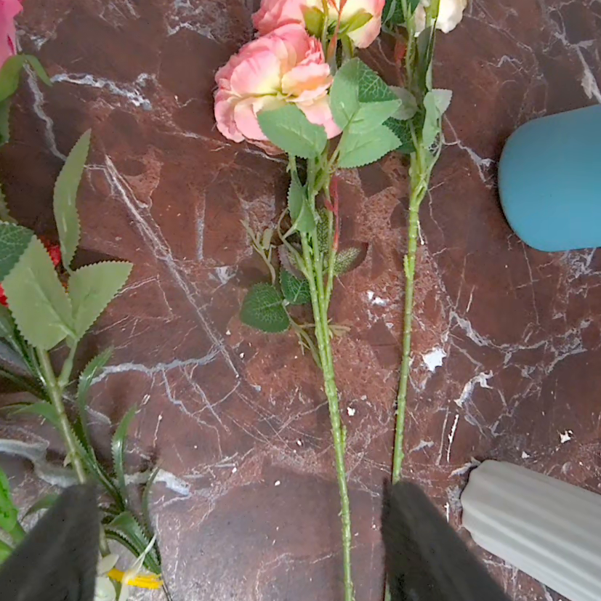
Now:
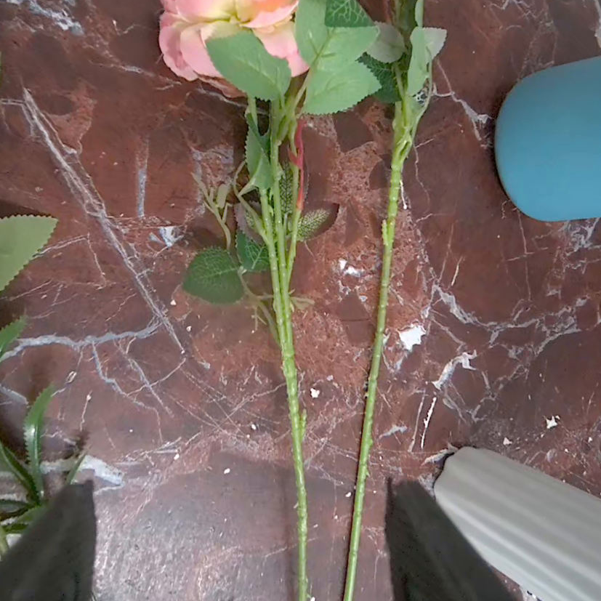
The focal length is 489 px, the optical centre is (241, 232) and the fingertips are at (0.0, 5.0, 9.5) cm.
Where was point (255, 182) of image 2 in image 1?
[297, 226]
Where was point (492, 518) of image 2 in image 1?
[515, 522]
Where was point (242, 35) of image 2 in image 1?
[287, 108]
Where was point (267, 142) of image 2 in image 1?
[306, 192]
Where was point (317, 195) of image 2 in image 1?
[347, 235]
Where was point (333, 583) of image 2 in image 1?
[374, 589]
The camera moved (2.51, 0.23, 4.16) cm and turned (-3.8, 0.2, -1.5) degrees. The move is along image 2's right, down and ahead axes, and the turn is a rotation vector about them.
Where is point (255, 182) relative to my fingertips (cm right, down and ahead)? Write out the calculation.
Same point in image 1: (297, 226)
Lens distortion: small
With the camera's turn undone = (297, 226) rotated by (3.8, -0.2, 1.5) degrees = (296, 195)
Parallax in x = 296 - 255 = 41 px
Pixels from centre = 296 - 241 = 55 px
Depth = (focal length * move right - pixels from centre * move ahead) / parallax = (489 * 2.51 - 55 * 4.16) / 41 = (1227.39 - 228.8) / 41 = 998.59 / 41 = 24.4 cm
Right of the camera: about 0.7 cm
Down from the camera: about -2.3 cm
Offset = (right, down, depth) - fingertips = (0.7, -2.3, 24.4) - (0.0, 5.0, 9.5) = (0.7, -7.3, 14.9) cm
Between the fingers? no
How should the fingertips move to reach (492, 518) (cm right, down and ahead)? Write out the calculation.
Same point in image 1: (515, 522)
Lens distortion: small
With the camera's turn undone = (515, 522) rotated by (3.8, -0.2, 1.5) degrees = (496, 486)
Parallax in y = 486 - 518 = -32 px
Pixels from centre = 486 - 232 = 254 px
Depth = (focal length * move down - pixels from centre * move ahead) / parallax = (489 * 0.23 - 254 * 4.16) / (-32) = (112.47 - 1056.64) / (-32) = -944.17 / (-32) = 29.5 cm
Right of the camera: about 15.2 cm
Down from the camera: about 16.2 cm
Offset = (right, down, depth) - fingertips = (15.2, 16.2, 29.5) - (0.0, 5.0, 9.5) = (15.2, 11.2, 20.0) cm
Between the fingers? no
